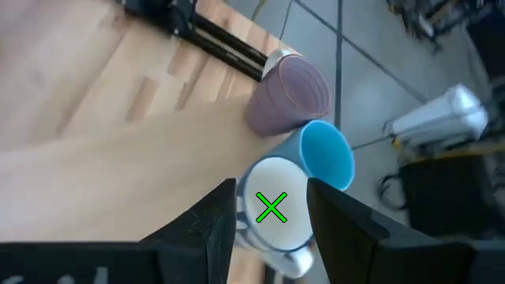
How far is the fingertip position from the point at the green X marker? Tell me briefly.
Approximately 117 mm.
